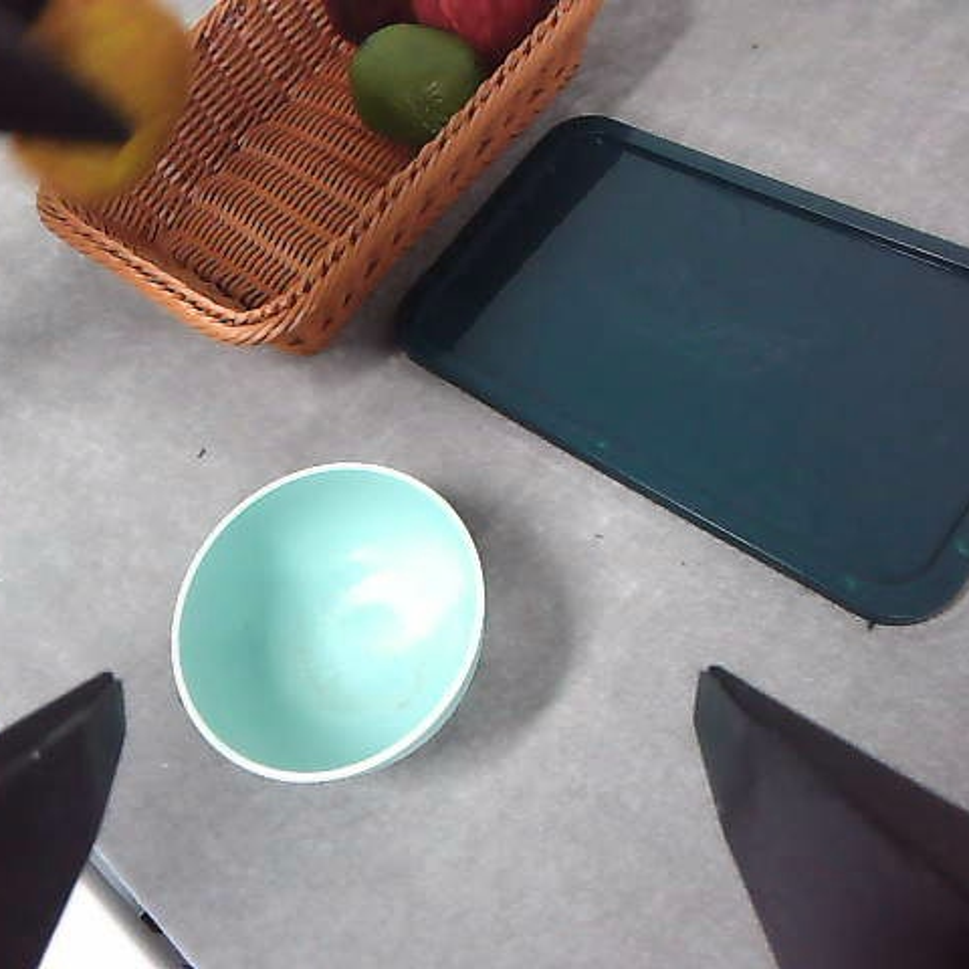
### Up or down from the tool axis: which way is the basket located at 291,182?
Up

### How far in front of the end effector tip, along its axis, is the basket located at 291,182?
Around 42.6 centimeters

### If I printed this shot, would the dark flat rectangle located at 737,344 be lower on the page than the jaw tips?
No

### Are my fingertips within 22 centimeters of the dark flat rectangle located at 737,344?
No

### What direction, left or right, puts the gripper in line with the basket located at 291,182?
Left

